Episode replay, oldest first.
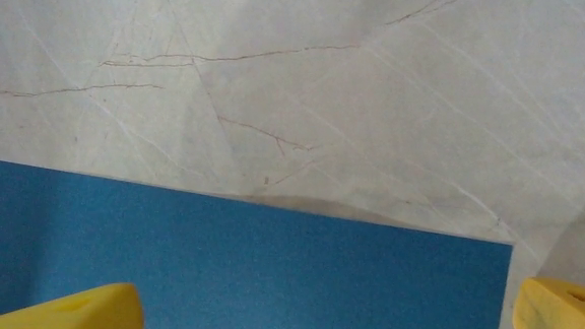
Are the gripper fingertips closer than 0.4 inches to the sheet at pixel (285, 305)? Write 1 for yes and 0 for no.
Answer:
0
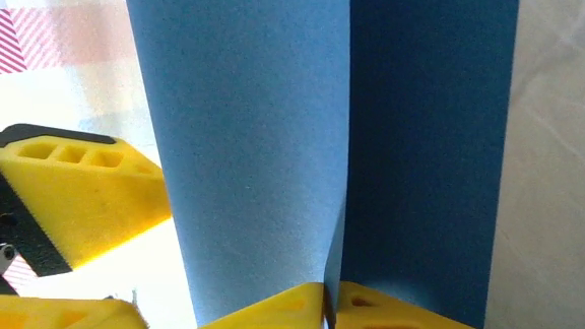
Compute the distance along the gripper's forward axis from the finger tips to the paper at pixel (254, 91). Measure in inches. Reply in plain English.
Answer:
About 1.2 inches.
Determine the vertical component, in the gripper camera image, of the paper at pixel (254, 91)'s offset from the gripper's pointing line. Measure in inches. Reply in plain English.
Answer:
A correction of 1.6 inches up.
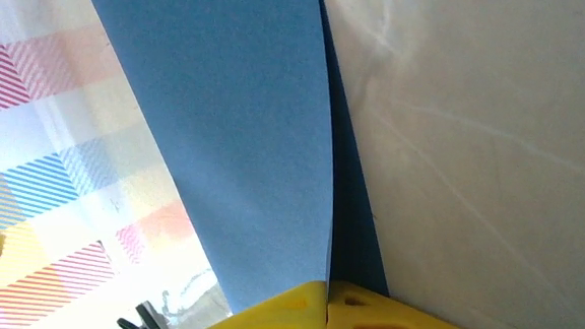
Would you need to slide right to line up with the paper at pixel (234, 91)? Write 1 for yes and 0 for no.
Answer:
0
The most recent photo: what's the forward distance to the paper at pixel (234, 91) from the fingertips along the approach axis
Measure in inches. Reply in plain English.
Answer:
0.9 inches more.
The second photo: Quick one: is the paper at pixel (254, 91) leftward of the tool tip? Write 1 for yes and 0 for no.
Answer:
1
